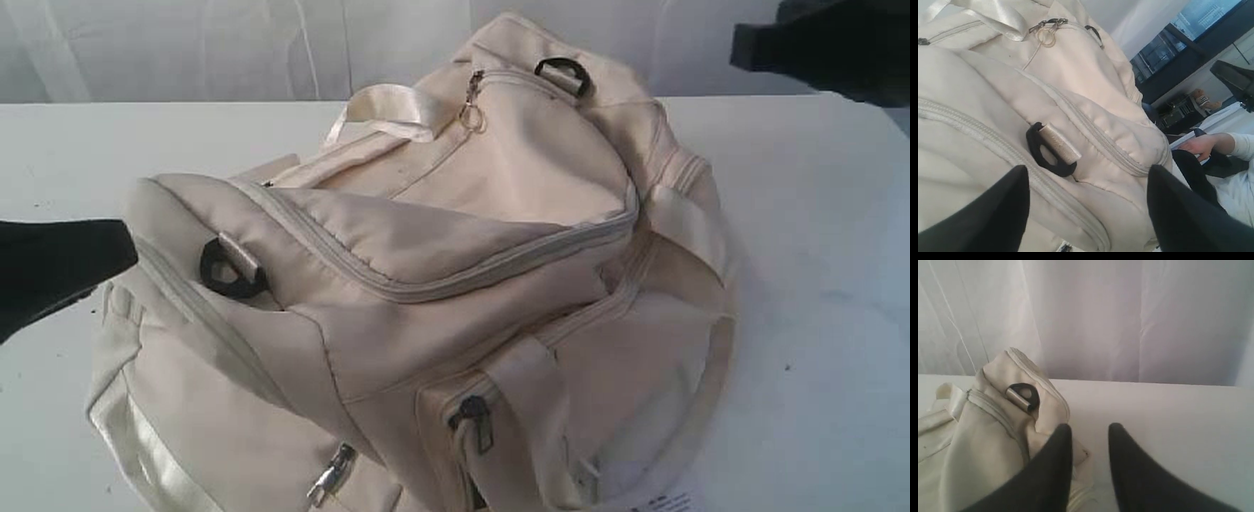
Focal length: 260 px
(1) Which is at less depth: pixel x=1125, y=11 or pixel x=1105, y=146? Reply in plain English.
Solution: Pixel x=1105, y=146, I think.
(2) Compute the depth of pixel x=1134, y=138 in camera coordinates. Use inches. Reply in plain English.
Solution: Depth: 10.1 inches.
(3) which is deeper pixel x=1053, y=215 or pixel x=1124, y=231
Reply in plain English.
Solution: pixel x=1124, y=231
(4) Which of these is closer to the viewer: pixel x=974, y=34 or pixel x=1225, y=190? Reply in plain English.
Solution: Pixel x=974, y=34 is closest.
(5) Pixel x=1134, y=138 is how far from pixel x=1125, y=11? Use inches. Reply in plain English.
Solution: Around 26.8 inches, point to point.
